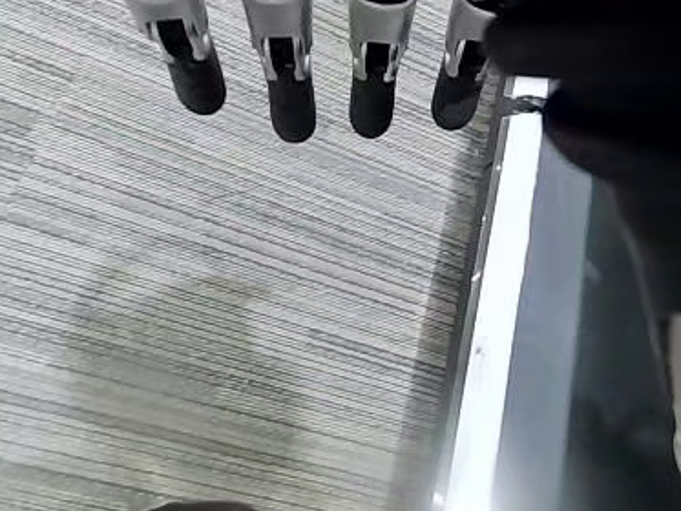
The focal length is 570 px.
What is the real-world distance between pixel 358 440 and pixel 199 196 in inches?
10.73

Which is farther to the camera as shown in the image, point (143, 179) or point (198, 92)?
point (143, 179)

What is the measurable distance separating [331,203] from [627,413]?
1.065 ft

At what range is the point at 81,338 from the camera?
0.498 meters

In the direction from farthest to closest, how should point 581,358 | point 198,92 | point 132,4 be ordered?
point 581,358, point 198,92, point 132,4

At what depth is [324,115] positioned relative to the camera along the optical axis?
0.600 m

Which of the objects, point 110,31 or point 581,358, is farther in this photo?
point 110,31

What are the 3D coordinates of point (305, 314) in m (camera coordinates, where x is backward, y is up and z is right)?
(-0.549, -0.056, -0.032)

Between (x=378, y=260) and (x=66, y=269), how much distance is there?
0.283 m

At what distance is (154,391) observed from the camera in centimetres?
50.3

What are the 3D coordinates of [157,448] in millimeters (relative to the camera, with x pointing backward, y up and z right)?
(-495, -159, -151)

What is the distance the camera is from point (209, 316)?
52.7 cm

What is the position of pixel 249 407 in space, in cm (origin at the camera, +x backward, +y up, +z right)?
(-51.9, -13.4, -8.0)

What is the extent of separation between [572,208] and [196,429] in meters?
0.381

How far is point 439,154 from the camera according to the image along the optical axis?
63.1cm

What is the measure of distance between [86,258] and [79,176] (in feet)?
0.250

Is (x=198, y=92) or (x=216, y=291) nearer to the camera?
(x=198, y=92)

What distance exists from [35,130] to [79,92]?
0.053 m

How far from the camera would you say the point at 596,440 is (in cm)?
44.6

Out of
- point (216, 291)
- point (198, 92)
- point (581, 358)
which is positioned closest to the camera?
point (198, 92)

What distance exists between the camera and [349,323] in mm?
558

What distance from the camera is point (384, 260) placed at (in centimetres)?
58.3

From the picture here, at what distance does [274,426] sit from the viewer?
1.709 feet
